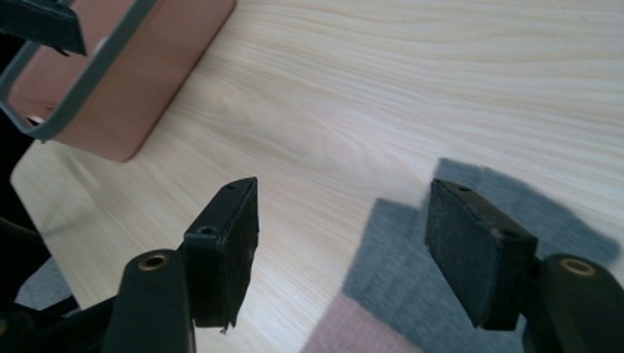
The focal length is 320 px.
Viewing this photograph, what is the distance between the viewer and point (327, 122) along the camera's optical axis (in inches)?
10.21

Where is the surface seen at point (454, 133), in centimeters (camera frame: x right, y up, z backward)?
(9.4, 2.9, -21.0)

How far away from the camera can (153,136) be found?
1.186 feet

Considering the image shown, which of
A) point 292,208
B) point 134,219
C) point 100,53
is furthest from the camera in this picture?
point 134,219

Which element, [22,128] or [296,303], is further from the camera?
[22,128]

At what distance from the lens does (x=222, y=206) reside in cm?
7.0

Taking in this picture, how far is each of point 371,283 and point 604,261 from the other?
11.1cm

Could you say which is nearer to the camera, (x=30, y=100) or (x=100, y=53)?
(x=100, y=53)

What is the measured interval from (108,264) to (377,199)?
0.275 metres

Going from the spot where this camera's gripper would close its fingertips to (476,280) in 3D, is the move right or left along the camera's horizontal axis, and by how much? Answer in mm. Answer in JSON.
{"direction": "right", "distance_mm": 29}

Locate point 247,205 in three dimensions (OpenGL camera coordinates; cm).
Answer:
(-1.5, -0.7, -7.6)

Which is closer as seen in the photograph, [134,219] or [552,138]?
[552,138]

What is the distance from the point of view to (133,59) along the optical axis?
31.4 cm

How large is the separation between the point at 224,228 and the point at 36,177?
1.779 ft

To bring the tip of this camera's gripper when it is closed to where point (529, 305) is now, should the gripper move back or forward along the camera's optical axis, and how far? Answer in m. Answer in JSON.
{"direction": "back", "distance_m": 0.048}

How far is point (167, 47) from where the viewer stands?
338 millimetres

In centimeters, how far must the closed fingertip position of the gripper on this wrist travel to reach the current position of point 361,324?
10.0

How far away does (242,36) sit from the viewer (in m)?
0.357

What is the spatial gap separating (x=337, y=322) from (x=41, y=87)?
46.7 centimetres

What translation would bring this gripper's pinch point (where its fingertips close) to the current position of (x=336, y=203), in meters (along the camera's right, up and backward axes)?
(0.009, -0.013, -0.117)

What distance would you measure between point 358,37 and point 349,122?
86mm

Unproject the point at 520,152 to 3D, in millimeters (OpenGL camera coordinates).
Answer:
(123, 14, -188)

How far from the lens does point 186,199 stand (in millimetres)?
301

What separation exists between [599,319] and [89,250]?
406 millimetres

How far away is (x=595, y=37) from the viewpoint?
7.60 inches

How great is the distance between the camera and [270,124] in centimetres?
28.8

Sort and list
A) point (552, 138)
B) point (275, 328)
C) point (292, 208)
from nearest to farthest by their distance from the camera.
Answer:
1. point (552, 138)
2. point (275, 328)
3. point (292, 208)
